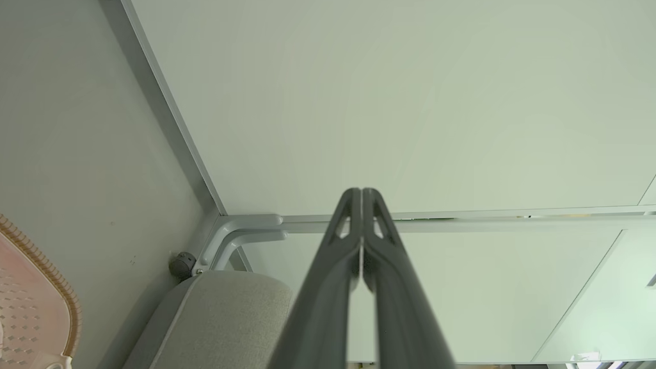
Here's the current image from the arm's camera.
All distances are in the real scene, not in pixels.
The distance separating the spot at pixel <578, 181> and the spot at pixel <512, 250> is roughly 0.267 m.
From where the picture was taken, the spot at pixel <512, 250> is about 0.859 m away.
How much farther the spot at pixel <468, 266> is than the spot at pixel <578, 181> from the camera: 0.240 m.
